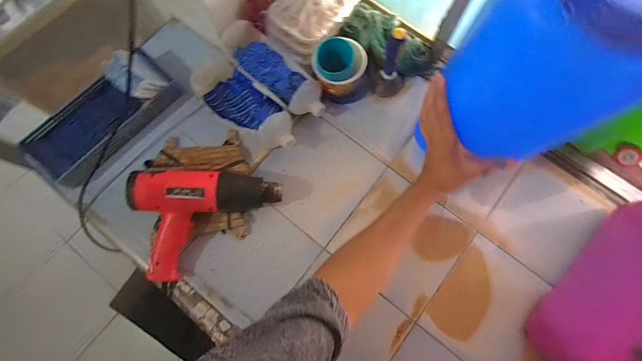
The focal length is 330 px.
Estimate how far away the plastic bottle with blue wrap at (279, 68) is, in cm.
66.8
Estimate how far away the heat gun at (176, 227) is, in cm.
57.8
